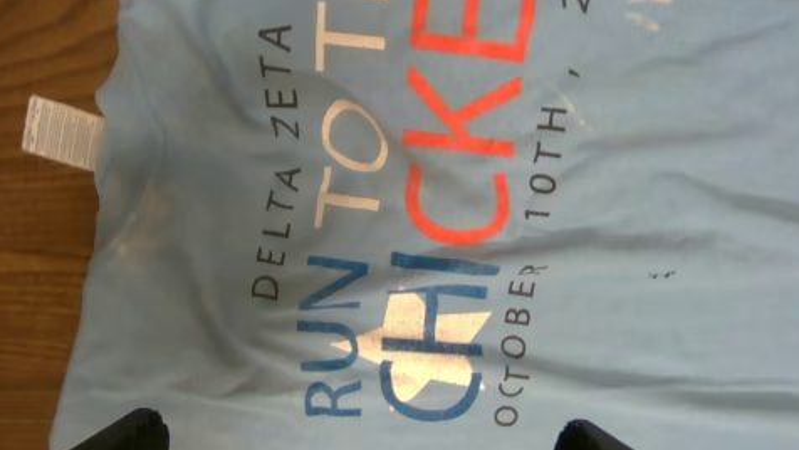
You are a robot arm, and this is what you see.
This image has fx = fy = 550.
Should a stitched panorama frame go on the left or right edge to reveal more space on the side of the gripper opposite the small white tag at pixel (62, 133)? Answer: Right
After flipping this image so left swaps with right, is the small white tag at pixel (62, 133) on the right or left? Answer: Right
